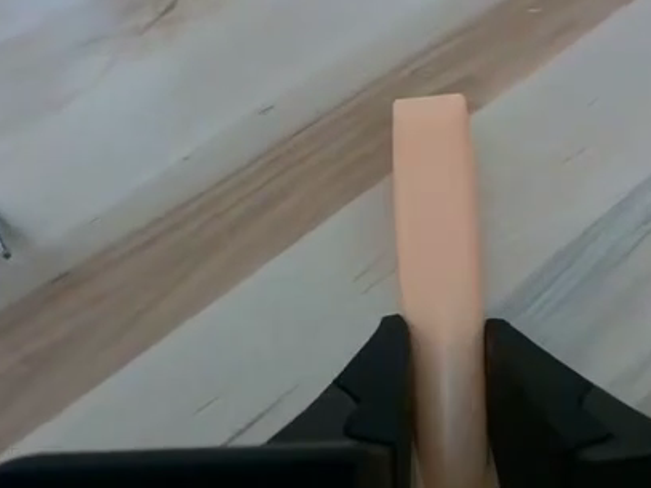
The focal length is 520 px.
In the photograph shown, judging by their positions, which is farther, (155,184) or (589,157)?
(155,184)

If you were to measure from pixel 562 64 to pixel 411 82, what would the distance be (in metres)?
0.037

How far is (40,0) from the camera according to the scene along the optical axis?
175mm

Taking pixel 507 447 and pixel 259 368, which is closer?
pixel 507 447

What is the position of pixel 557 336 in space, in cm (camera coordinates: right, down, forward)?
(4.4, 1.8, 9.4)

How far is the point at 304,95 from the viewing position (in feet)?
0.438

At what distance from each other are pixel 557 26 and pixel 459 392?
0.096 metres

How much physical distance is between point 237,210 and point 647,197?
90 mm

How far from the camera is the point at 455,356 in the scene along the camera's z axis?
8.8 cm

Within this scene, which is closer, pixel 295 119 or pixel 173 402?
pixel 173 402

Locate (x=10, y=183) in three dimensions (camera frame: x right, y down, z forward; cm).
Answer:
(-7.9, -1.5, 14.4)

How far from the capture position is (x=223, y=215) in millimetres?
124

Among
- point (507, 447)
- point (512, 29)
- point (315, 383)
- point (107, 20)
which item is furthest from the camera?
point (107, 20)

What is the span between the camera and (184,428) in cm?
10.5

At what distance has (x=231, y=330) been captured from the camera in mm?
111

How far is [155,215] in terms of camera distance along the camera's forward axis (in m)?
0.129

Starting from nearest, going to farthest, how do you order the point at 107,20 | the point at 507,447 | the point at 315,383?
1. the point at 507,447
2. the point at 315,383
3. the point at 107,20

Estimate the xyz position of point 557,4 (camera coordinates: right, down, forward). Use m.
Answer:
(0.060, -0.062, 0.127)

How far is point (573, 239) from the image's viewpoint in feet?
0.331

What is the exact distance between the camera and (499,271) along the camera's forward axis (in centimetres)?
10.2

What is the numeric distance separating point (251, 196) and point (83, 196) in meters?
0.044

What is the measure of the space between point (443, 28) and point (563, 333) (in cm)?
8.4

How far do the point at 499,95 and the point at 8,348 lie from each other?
0.125 metres
